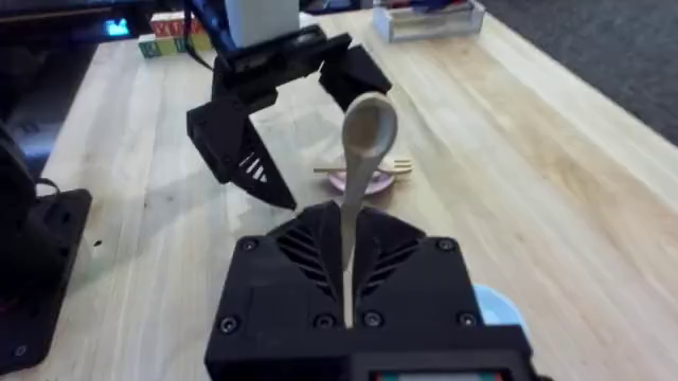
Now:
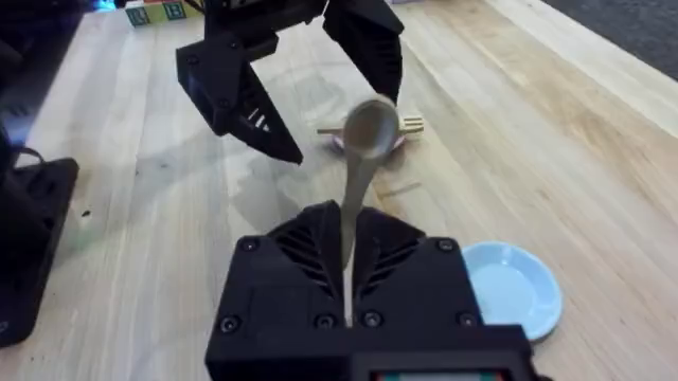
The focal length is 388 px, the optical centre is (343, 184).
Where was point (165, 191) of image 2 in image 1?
[171, 223]
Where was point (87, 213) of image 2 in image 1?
[98, 243]
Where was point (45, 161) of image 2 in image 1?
[60, 191]
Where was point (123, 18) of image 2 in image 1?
[135, 50]
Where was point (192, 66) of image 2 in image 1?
[200, 126]
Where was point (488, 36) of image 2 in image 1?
[478, 78]
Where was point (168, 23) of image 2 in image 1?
[178, 56]
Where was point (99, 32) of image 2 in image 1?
[112, 63]
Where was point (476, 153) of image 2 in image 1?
[459, 195]
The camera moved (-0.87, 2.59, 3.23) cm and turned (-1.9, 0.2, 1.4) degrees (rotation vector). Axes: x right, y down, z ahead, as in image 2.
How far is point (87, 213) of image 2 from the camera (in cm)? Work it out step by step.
Same point in image 1: (98, 243)
Lens distortion: small
Without the rotation = (98, 243) rotated by (1.9, -0.2, -1.4) degrees = (99, 236)
Disparity in y = 236 - 213 = 23 px
Pixels from centre = 236 - 184 = 52 px
Depth = (focal length * move down - pixels from centre * move ahead) / disparity = (388 * 2.59 - 52 * 3.23) / 23 = (1004.92 - 167.96) / 23 = 836.96 / 23 = 36.4 cm
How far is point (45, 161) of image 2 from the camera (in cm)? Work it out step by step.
Same point in image 1: (60, 191)
Lens distortion: small
Without the rotation = (60, 191) rotated by (1.9, -0.2, -1.4) degrees = (58, 185)
Disparity in y = 185 - 161 = 24 px
Pixels from centre = 185 - 184 = 1 px
Depth = (focal length * move down - pixels from centre * move ahead) / disparity = (388 * 2.59 - 1 * 3.23) / 24 = (1004.92 - 3.23) / 24 = 1001.69 / 24 = 41.7 cm
